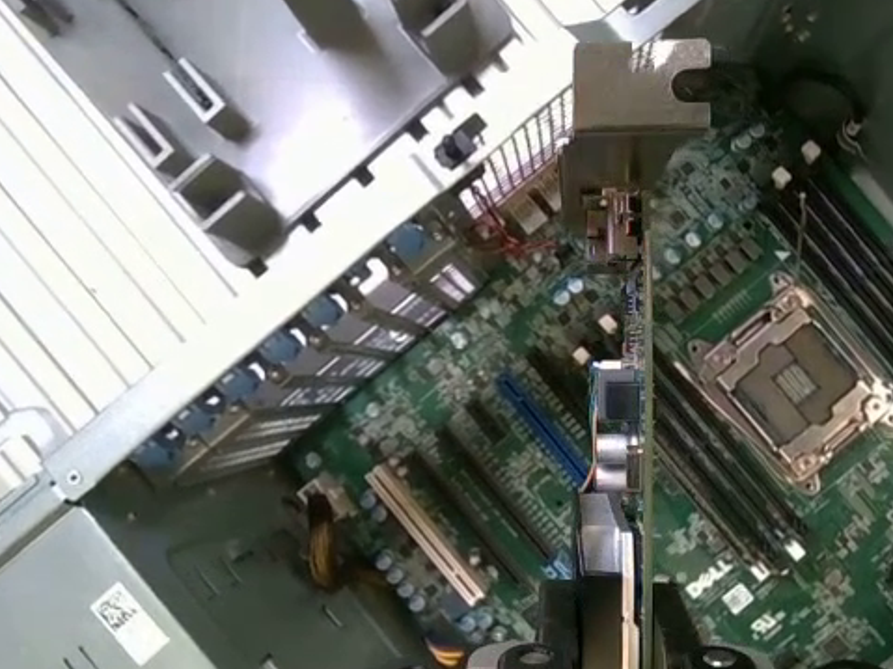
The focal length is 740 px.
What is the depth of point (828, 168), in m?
0.383
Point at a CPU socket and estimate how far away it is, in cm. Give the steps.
Pixel: (787, 379)
Opposite edges: (744, 324), (844, 445)
Apparent span = √((844 − 744)² + (445 − 324)²) = 157 px
Actual span ≈ 8.1 cm
Depth = focal length × actual span ÷ apparent span = 740 × 8.1 ÷ 157 = 38.2 cm
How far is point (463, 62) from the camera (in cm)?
40.2
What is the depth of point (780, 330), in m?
0.378
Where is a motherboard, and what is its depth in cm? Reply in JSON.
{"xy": [858, 463], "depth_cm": 38.2}
